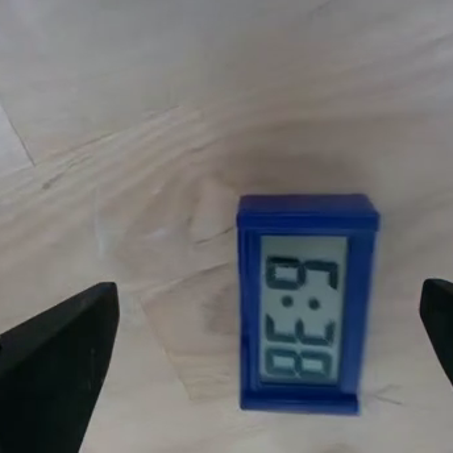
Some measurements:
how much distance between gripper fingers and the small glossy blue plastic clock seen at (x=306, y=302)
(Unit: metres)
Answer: 0.018 meters
